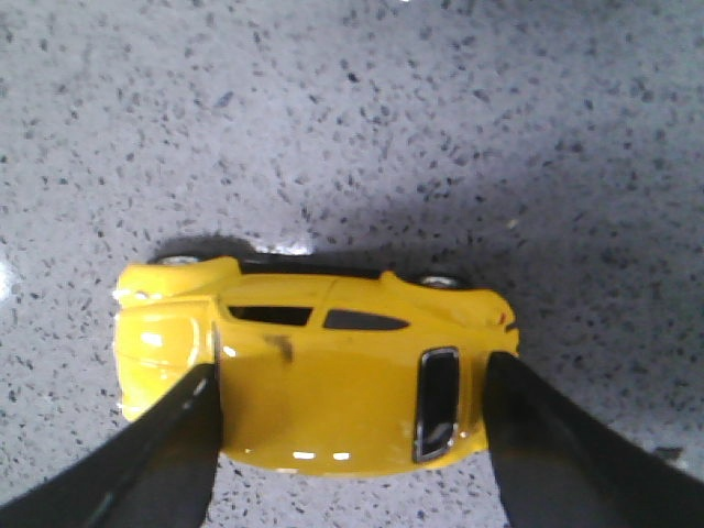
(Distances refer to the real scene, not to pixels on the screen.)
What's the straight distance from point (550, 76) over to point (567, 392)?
8.1 cm
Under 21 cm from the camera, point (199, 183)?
yes
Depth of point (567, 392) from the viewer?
14.5 cm
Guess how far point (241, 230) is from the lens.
15.0 cm
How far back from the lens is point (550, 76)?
13.1 cm
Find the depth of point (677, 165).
13.0 cm
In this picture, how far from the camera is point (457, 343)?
11.3 cm
